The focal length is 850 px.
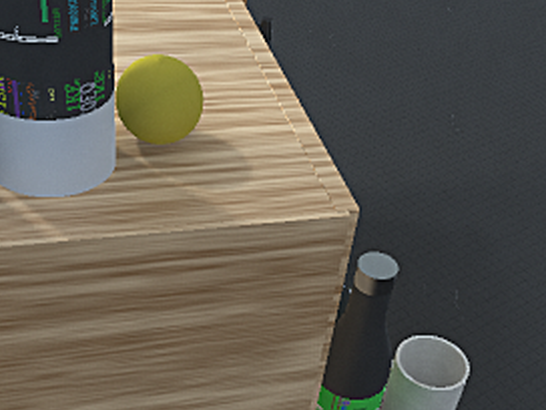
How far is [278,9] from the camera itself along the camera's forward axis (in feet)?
4.949

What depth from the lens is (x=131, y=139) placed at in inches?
17.08

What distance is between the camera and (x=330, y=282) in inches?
16.79

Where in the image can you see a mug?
(416, 402)

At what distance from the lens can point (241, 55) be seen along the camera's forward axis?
1.702ft

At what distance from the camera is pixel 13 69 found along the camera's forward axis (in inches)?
13.84

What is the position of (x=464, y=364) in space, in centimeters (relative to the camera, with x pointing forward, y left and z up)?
(76.5, -17.5, -14.6)

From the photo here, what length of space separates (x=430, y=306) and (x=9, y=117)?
65.5cm

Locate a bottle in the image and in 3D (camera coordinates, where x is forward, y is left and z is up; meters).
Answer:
(354, 370), at (0.649, -0.063, -0.128)

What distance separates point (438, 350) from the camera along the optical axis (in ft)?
2.596

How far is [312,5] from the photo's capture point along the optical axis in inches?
60.54

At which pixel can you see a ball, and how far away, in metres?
(159, 99), 0.404 metres

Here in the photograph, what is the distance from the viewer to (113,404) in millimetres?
438

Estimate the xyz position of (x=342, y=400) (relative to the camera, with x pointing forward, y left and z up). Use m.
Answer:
(0.668, -0.055, -0.156)
